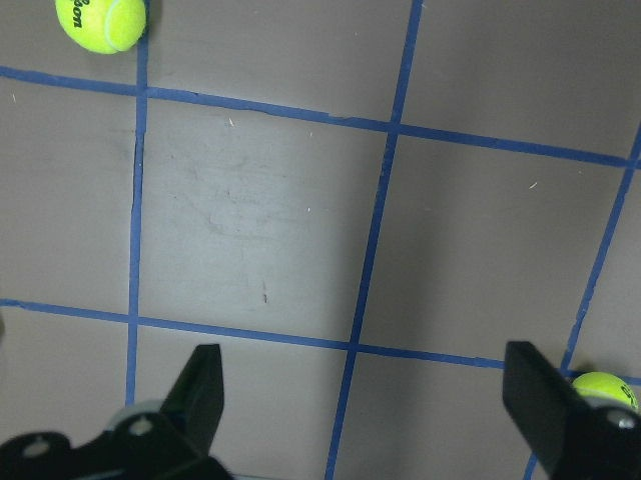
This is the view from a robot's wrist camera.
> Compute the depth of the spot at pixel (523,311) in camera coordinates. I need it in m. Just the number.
0.507
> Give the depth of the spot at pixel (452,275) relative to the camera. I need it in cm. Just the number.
49.4
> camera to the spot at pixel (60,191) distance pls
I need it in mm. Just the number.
463
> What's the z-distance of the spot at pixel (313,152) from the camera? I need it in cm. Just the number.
45.6
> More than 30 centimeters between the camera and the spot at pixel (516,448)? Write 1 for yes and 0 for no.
1
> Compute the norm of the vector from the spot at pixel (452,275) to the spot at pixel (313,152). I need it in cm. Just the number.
19.3
